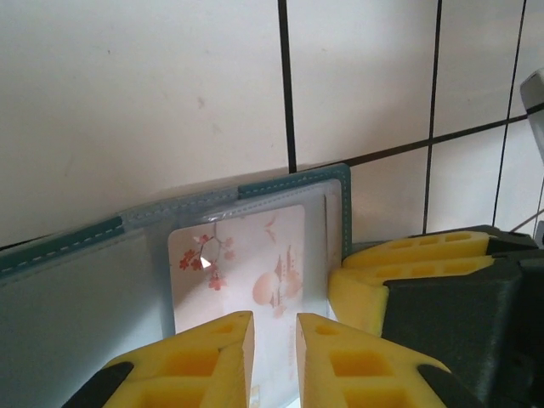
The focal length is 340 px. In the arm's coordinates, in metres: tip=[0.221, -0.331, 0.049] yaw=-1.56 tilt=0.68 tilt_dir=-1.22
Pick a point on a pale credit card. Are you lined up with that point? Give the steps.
Pale credit card: at (242, 263)
Going straight down, the gripper lands at: (226, 289)
Error right in the image ≈ 0.007 m
Error up in the image ≈ 0.008 m
Image right, in the arm's axes = (cos(yaw), sin(yaw)) = (cos(-1.56), sin(-1.56)) = (0.011, -1.000)
Image up, in the arm's axes = (-sin(yaw), cos(yaw)) = (1.000, 0.011)
Move = error right × image right + error up × image up = 0.007 × (0.011, -1.000) + 0.008 × (1.000, 0.011) = (0.008, -0.007) m
New position = tip + move = (0.221, -0.331) + (0.008, -0.007) = (0.229, -0.338) m
Length of the move = √(0.008² + (-0.007)²) = 0.011 m
Lined up (within 0.02 m)? 0.011 < 0.02, so yes
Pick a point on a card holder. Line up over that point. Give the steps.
Card holder: at (280, 184)
Going straight down, the gripper lands at: (226, 289)
Error right in the image ≈ 0.031 m
Error up in the image ≈ 0.033 m
Image right, in the arm's axes = (cos(yaw), sin(yaw)) = (cos(-1.56), sin(-1.56)) = (0.011, -1.000)
Image up, in the arm's axes = (-sin(yaw), cos(yaw)) = (1.000, 0.011)
Move = error right × image right + error up × image up = 0.031 × (0.011, -1.000) + 0.033 × (1.000, 0.011) = (0.033, -0.031) m
New position = tip + move = (0.221, -0.331) + (0.033, -0.031) = (0.254, -0.362) m
Length of the move = √(0.033² + (-0.031)²) = 0.045 m
Lined up to begin with (within 0.02 m)? 0.045 ≥ 0.02, so no
